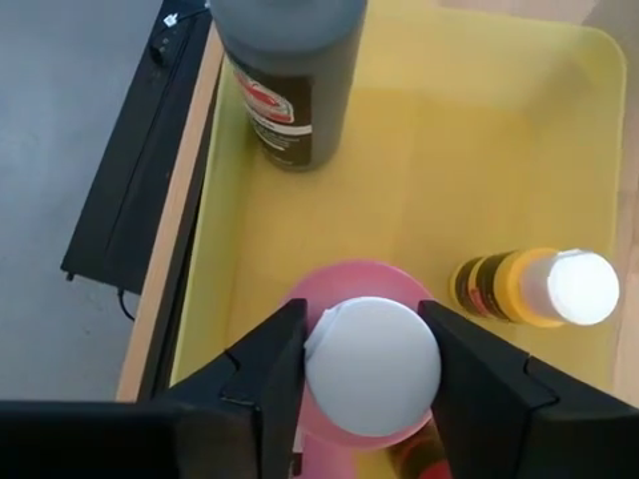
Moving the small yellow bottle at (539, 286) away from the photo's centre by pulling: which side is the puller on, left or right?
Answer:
right
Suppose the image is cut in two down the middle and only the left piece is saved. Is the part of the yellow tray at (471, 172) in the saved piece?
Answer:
no
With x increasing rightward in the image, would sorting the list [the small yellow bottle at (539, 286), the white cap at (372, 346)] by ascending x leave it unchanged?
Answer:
no
